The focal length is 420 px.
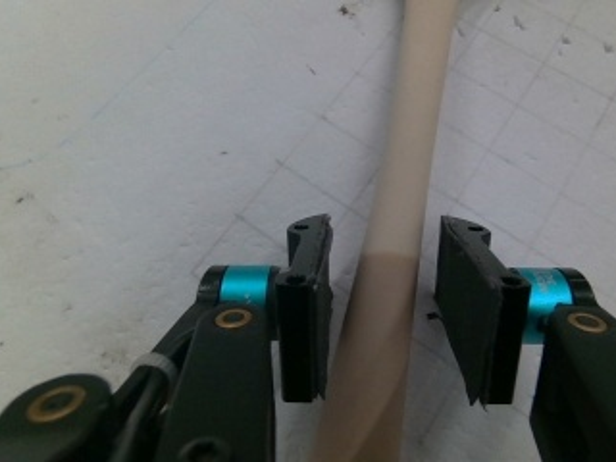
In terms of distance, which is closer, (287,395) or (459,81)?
(287,395)

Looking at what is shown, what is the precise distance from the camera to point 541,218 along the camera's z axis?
11.4cm

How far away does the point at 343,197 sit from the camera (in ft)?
0.395

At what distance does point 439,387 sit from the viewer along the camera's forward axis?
0.335 ft

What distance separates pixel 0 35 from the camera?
147 mm

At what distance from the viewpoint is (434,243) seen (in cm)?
10.1

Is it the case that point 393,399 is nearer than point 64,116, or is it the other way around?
point 393,399

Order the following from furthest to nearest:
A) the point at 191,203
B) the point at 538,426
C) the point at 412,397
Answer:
1. the point at 191,203
2. the point at 412,397
3. the point at 538,426

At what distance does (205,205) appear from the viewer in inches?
4.81

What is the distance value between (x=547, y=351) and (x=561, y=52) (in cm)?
11.5

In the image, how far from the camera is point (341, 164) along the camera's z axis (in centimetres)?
12.4

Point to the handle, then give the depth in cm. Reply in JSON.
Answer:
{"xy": [403, 193], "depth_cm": 9.8}

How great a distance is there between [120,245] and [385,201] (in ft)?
0.243

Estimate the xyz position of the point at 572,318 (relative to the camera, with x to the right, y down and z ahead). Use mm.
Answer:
(42, 14, 63)

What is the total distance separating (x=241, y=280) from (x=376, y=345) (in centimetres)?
3.0

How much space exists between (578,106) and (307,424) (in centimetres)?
12.4

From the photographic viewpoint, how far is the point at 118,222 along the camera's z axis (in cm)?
12.2

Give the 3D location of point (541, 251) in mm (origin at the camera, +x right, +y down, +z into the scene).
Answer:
(66, 6, 111)
